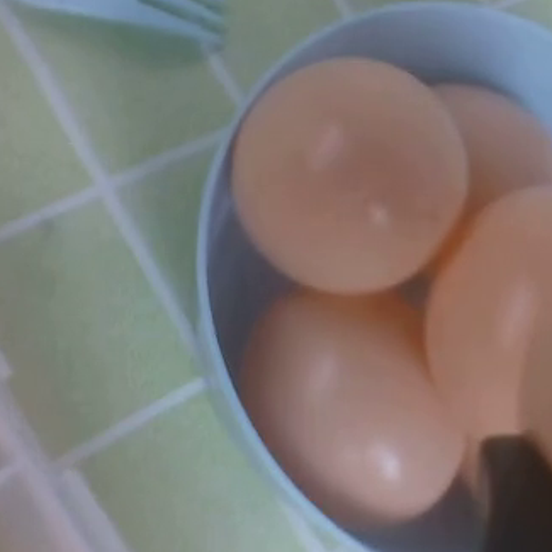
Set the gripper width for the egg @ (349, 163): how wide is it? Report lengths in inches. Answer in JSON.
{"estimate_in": 1.7}
